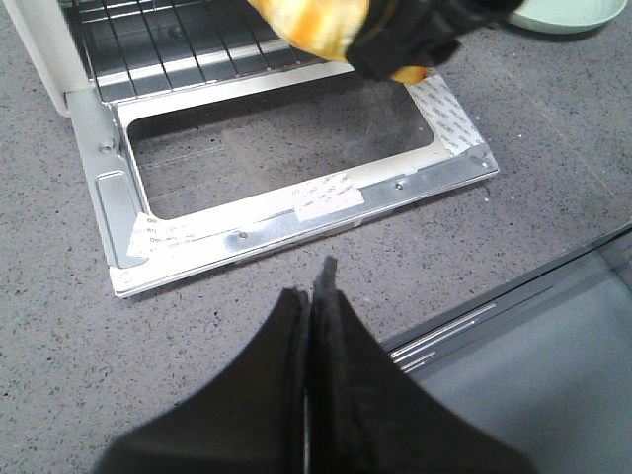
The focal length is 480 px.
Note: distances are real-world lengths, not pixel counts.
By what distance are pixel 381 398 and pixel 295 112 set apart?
1.214 feet

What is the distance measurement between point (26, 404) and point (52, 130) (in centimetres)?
20.6

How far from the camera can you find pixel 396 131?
423 mm

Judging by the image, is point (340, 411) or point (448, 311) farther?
point (448, 311)

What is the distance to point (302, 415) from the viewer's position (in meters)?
0.087

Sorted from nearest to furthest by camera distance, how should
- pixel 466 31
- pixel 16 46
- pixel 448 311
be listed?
pixel 466 31 → pixel 448 311 → pixel 16 46

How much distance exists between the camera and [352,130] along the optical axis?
418 millimetres

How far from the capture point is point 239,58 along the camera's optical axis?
39.0 centimetres

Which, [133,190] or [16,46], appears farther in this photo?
[16,46]

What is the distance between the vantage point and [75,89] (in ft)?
1.156

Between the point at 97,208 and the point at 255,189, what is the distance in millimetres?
114

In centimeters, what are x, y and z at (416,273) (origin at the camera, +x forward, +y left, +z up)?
(35.7, -7.3, -4.3)

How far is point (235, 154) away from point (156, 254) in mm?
120

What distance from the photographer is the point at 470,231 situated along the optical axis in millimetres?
380

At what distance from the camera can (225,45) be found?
0.392m

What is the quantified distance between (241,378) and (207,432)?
1.8 cm

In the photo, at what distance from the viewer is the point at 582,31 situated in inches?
19.79

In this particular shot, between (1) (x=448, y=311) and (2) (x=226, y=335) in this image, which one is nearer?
(2) (x=226, y=335)

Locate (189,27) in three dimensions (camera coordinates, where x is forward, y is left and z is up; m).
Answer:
(0.400, 0.105, 0.154)

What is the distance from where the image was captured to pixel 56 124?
0.387 metres

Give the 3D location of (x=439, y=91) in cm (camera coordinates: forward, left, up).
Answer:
(39.7, -10.0, 10.1)

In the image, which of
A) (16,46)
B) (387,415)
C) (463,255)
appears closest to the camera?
(387,415)

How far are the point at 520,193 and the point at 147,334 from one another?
308mm
